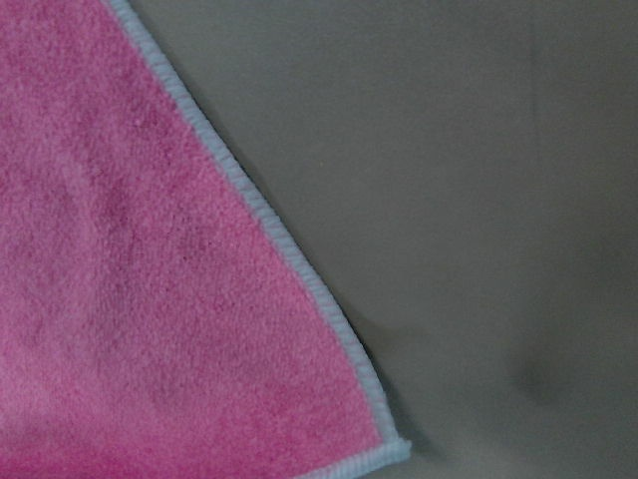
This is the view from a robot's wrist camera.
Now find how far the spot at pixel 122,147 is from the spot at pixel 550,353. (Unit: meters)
0.163

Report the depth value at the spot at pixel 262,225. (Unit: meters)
0.161

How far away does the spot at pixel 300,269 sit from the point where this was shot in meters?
0.162

